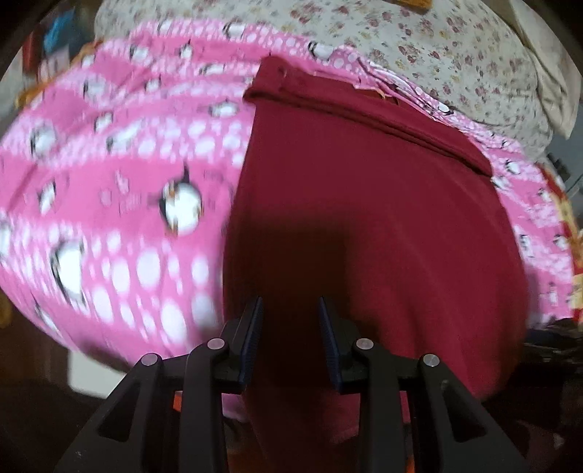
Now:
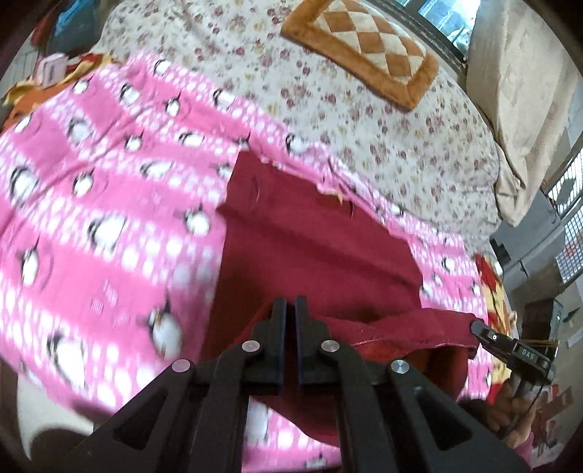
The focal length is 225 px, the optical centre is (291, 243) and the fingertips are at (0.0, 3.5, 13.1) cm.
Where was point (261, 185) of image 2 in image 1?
[288, 69]
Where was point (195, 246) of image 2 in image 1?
[221, 123]
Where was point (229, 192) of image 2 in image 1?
[255, 82]
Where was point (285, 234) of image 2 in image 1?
[323, 104]
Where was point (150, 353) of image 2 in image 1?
[159, 232]
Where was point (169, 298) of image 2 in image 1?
[189, 168]
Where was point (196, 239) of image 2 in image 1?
[222, 119]
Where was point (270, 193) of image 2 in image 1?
[300, 75]
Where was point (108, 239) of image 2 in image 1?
[124, 140]
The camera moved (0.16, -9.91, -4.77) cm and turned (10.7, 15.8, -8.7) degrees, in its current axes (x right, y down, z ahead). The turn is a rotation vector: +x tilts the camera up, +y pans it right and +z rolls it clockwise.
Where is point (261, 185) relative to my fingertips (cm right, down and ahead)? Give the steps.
In image 1: (288, 69)
Lens distortion: too large to triangulate
Depth: about 30.5 cm
Right of the camera: about -4.3 cm
Down from the camera: about -8.2 cm
From the fingertips = (right, down, depth) - fingertips = (-4.3, -8.2, 30.5) - (0.0, 3.5, 13.1) = (-4.3, -11.7, 17.4) cm
If I closed now, would that point be between the fingertips? no
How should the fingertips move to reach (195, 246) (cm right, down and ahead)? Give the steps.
In image 1: (221, 123)
Lens distortion: too large to triangulate
Depth: about 23.5 cm
Right of the camera: about -10.7 cm
Down from the camera: about 0.3 cm
From the fingertips = (right, down, depth) - fingertips = (-10.7, 0.3, 23.5) - (0.0, 3.5, 13.1) = (-10.7, -3.2, 10.4) cm
If I closed now, would that point be between the fingertips? no
